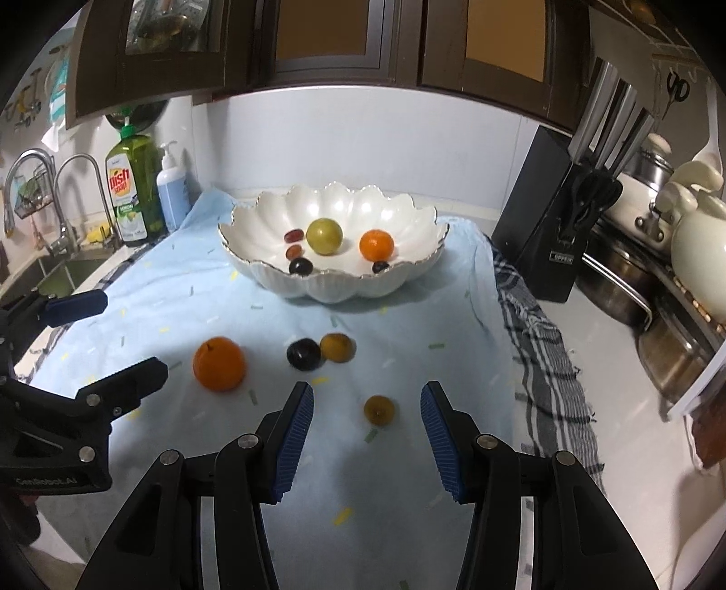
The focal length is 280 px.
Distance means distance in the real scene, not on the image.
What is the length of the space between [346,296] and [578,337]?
292 mm

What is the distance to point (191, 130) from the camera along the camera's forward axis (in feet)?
1.196

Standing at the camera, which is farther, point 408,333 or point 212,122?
point 212,122

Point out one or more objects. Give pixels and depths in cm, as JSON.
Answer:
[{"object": "small yellow plum", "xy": [379, 410], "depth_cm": 18.8}]

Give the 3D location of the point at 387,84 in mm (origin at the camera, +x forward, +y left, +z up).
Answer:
(380, -37, 410)

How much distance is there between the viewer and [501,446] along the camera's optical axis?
0.071 m

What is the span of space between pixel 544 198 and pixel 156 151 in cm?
63.5

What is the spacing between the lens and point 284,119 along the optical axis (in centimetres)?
36.7

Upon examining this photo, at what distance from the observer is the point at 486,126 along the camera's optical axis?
35.0cm

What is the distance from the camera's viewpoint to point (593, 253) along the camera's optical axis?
0.322m

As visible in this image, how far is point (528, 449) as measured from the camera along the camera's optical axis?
0.174 m

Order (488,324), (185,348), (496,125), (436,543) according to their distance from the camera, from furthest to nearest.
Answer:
(496,125)
(488,324)
(185,348)
(436,543)

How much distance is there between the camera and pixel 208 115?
35.0 centimetres

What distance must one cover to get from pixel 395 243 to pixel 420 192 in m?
0.138

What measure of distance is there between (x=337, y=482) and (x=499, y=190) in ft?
1.604

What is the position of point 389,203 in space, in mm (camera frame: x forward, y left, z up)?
(410, -34, 168)

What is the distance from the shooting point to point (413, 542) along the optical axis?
12.4cm

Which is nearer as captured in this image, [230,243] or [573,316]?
[230,243]
